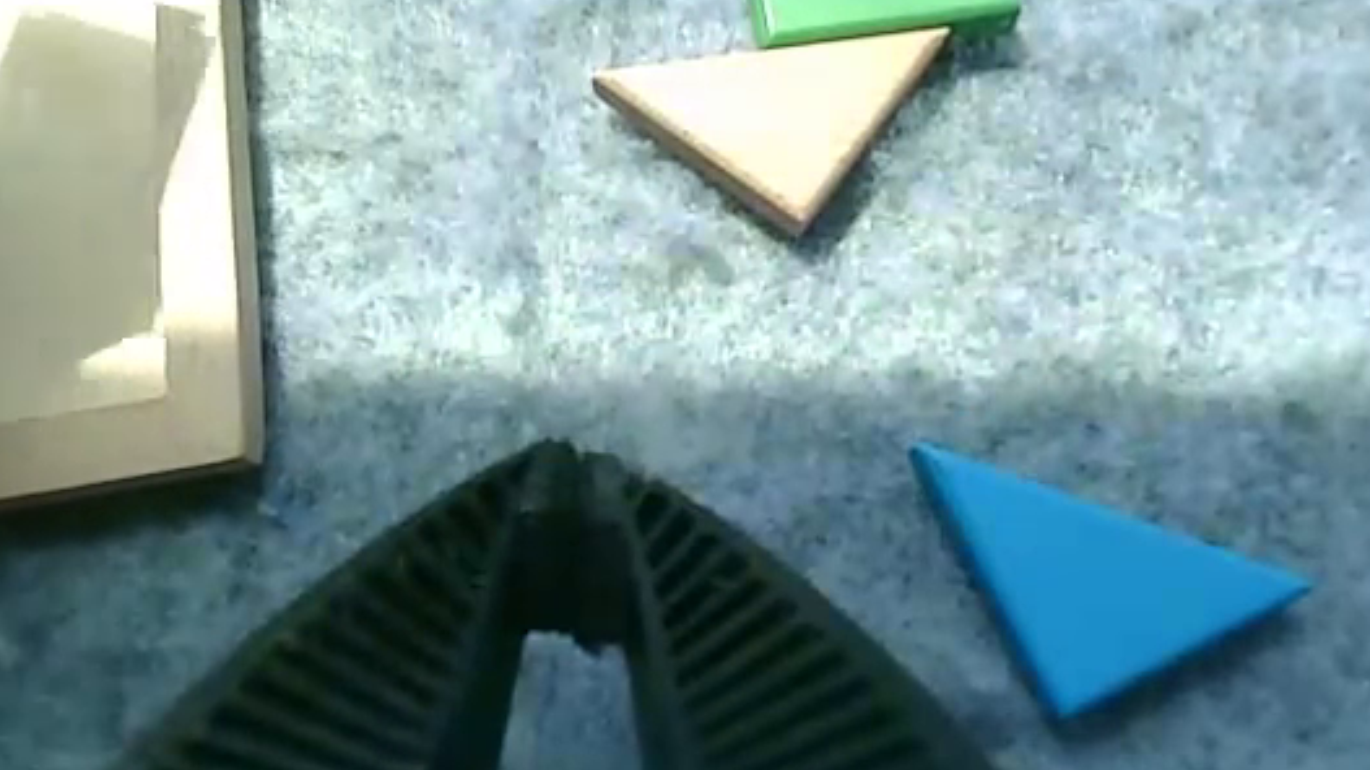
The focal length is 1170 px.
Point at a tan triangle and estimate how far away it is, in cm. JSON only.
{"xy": [773, 123], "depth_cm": 15.4}
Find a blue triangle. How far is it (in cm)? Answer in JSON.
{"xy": [1103, 599], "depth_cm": 13.8}
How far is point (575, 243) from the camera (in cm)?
16.0
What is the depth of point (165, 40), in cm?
16.3
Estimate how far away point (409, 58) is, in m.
0.169
